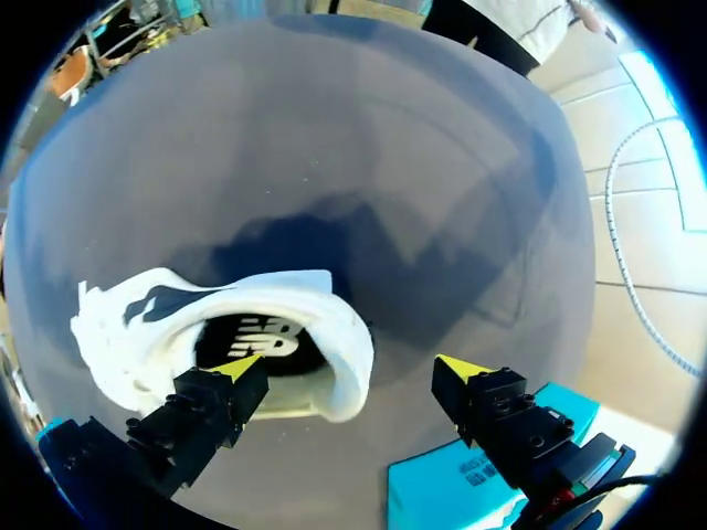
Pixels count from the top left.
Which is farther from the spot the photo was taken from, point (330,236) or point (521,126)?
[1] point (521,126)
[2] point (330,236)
[1] point (521,126)
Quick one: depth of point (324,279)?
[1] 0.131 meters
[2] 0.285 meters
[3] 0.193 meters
[3] 0.193 meters
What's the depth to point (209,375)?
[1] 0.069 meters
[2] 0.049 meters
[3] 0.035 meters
[1] 0.069 meters
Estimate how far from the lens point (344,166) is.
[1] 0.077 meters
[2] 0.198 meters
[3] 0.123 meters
[2] 0.198 meters
